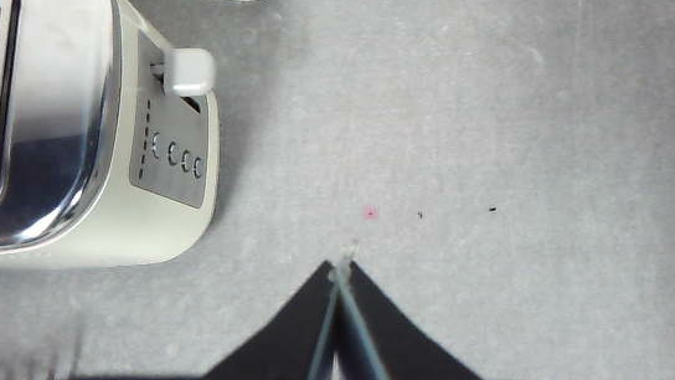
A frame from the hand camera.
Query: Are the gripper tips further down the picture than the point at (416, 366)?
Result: no
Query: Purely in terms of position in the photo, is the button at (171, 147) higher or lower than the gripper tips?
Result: higher
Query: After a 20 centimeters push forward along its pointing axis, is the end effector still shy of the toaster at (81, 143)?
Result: no
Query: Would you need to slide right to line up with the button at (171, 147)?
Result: no
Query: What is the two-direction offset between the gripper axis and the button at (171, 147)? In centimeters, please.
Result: left 10.2 centimeters, down 3.6 centimeters
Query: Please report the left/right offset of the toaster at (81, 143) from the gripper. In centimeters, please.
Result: left 12.1 centimeters
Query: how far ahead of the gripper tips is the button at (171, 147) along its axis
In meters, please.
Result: roughly 0.191 meters
